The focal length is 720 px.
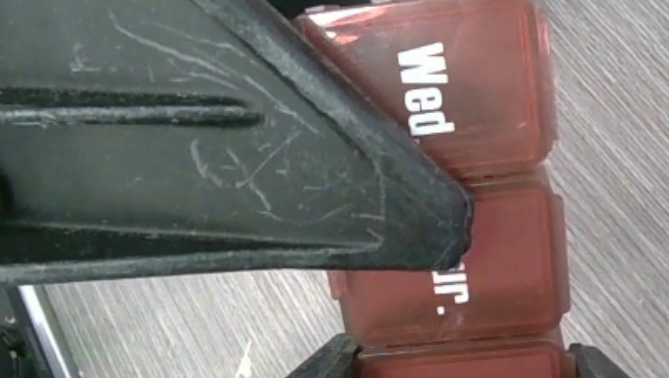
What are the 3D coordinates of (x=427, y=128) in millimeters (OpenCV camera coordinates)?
(15, -9, 113)

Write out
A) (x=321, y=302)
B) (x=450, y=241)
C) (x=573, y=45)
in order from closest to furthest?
(x=450, y=241) < (x=573, y=45) < (x=321, y=302)

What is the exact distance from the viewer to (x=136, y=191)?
11.8cm

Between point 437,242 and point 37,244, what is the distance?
0.060 meters

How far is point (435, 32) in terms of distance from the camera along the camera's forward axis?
10.9cm

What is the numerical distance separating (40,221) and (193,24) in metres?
0.041

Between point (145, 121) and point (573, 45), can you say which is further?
point (573, 45)

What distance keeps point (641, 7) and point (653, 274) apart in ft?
0.450

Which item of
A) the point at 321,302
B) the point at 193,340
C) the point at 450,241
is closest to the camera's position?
the point at 450,241

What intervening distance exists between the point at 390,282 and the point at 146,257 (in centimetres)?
3.8

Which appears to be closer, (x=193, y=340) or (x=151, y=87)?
(x=151, y=87)

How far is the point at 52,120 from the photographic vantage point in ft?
0.359

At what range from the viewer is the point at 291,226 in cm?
11.3

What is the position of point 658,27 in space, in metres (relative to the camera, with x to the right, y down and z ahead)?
(0.160, -0.081, 0.343)

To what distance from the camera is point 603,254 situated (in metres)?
0.324

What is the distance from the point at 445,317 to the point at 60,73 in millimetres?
69

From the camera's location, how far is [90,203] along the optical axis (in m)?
0.121

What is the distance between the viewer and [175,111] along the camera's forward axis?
112 mm

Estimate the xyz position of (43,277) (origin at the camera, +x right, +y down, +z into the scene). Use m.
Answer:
(-0.041, 0.013, 0.113)

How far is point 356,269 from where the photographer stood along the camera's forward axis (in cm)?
11.3

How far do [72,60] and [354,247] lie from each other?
48 millimetres

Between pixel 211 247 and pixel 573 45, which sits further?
pixel 573 45

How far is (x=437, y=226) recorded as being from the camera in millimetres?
108
